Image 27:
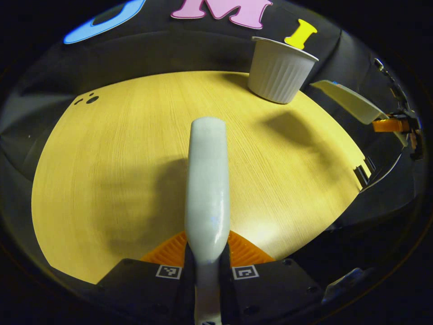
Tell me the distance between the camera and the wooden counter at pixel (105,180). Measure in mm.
About 182 mm
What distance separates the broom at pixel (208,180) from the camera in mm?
About 114 mm
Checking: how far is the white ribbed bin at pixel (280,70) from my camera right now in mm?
About 301 mm
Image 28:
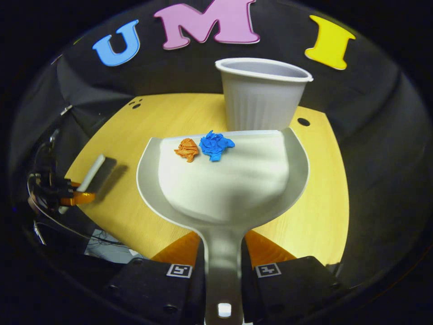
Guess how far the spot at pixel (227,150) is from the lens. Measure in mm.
About 181 mm
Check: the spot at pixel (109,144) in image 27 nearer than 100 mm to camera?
No
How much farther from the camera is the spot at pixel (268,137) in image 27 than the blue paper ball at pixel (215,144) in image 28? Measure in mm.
107 mm
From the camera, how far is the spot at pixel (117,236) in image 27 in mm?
About 139 mm
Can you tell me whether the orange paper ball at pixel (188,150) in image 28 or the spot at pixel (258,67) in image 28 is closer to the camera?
The orange paper ball at pixel (188,150) in image 28
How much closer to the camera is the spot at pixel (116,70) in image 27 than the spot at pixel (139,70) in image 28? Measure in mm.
125 mm
